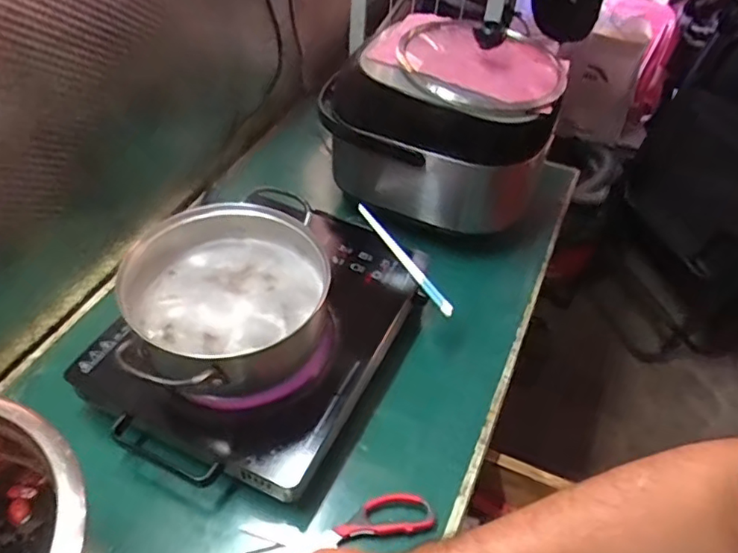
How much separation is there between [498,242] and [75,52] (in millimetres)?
644

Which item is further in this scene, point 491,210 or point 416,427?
point 491,210

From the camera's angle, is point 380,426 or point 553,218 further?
point 553,218

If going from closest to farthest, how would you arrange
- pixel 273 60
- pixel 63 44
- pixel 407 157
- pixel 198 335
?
pixel 198 335 < pixel 63 44 < pixel 407 157 < pixel 273 60

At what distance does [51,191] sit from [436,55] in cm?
59.2

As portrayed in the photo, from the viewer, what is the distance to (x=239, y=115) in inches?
45.00

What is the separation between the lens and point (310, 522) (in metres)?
0.654

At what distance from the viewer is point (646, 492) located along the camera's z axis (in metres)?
0.388

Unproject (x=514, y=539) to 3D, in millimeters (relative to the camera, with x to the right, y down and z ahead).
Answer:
(104, 189, 412)

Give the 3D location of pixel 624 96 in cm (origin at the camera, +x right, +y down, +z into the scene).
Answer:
(97.3, -68.2, 223.3)

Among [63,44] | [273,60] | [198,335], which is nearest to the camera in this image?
[198,335]

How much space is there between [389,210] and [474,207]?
0.136m

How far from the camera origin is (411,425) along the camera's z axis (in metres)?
0.754

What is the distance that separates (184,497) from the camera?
2.286 ft

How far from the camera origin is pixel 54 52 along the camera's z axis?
2.333ft

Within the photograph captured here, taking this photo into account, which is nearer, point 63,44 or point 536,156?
point 63,44

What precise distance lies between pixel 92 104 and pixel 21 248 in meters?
0.216

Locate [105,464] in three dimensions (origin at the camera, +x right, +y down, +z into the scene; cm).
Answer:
(-31.0, 22.2, 68.4)

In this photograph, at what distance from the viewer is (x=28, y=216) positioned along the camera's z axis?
0.775m

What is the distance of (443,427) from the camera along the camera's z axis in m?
0.771

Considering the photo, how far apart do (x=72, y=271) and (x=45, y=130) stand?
0.689ft

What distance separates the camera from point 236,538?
2.058 feet

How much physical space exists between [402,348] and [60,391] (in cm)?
45.7
